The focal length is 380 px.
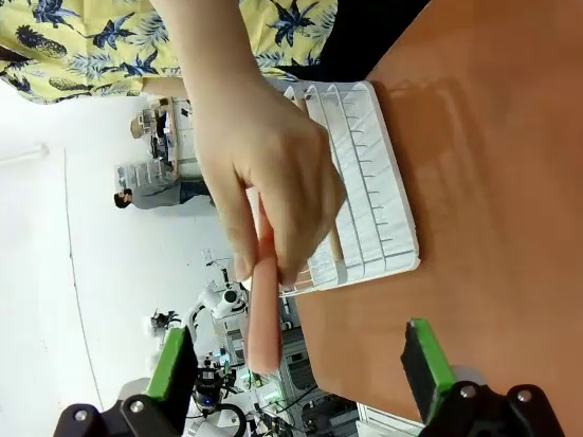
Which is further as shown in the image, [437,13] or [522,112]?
[437,13]

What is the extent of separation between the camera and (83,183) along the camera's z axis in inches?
205.39

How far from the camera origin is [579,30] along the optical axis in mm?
255

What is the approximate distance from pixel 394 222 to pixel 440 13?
0.324 meters

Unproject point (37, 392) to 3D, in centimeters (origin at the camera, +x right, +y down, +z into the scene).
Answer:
(-364.6, 239.4, 418.9)

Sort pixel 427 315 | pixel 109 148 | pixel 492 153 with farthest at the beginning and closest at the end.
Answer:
1. pixel 109 148
2. pixel 427 315
3. pixel 492 153

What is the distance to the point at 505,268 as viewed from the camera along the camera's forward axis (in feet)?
1.309

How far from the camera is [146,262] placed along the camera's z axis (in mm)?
5342

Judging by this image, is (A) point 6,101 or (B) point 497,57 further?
(A) point 6,101

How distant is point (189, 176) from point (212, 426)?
15.480 feet

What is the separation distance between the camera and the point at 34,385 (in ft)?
13.770

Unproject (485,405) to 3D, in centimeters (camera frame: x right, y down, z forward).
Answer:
(5.7, 5.5, 9.4)

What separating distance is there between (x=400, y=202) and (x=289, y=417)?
5.533 ft

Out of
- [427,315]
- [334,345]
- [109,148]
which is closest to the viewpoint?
[427,315]

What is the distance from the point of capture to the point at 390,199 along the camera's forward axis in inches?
22.92

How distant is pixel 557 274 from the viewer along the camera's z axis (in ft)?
1.081

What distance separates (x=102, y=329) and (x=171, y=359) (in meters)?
5.610

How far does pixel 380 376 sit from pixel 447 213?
0.385 meters

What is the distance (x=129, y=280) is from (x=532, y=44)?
18.429 ft

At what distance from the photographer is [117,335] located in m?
4.908

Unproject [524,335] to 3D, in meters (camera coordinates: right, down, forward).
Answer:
(0.271, 0.134, 0.374)

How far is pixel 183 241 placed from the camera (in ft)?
18.555

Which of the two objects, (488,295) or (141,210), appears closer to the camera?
(488,295)
